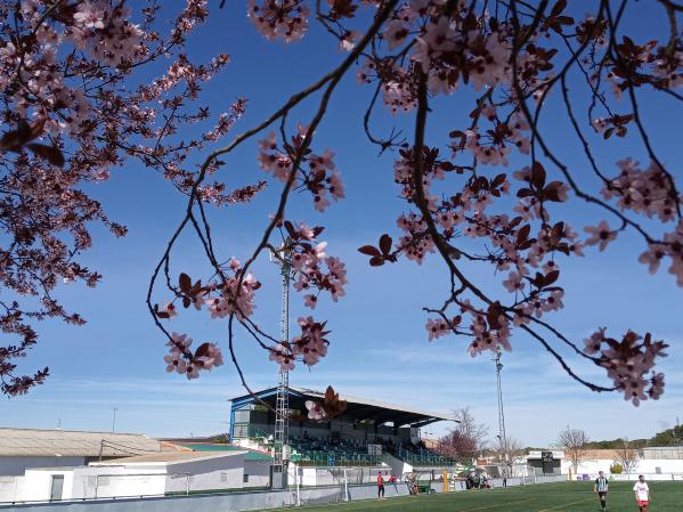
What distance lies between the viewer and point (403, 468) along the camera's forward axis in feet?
140

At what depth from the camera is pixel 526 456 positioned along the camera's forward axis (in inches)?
2352

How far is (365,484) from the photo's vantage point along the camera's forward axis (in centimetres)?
3109

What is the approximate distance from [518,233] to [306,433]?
3949 cm

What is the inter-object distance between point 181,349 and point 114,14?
1.56m

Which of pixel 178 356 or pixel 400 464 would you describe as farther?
pixel 400 464

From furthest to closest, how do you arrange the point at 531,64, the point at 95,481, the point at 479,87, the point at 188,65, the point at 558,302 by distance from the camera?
1. the point at 95,481
2. the point at 188,65
3. the point at 531,64
4. the point at 558,302
5. the point at 479,87

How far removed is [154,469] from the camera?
77.6ft

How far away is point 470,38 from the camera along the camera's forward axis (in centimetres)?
174

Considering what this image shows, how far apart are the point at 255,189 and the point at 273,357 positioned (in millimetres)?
4532

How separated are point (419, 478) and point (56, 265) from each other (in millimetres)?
35531

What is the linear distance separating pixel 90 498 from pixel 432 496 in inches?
715

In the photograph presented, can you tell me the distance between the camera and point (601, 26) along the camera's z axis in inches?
133

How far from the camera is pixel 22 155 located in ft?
17.9

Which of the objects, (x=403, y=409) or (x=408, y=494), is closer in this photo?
(x=408, y=494)

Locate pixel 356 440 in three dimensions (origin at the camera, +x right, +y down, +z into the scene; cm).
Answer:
(108, 1349, 4375)

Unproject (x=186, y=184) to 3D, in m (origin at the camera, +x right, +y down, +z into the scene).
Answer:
(-1.58, -0.73, 6.09)

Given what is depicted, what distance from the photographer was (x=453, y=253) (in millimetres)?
2240

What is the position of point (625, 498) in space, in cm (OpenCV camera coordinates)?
(1226, 1049, 2586)

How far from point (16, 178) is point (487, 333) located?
4.80m

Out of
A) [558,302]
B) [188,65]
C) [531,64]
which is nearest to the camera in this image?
[558,302]

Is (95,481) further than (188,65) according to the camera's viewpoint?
Yes

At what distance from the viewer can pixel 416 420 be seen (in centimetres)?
5140
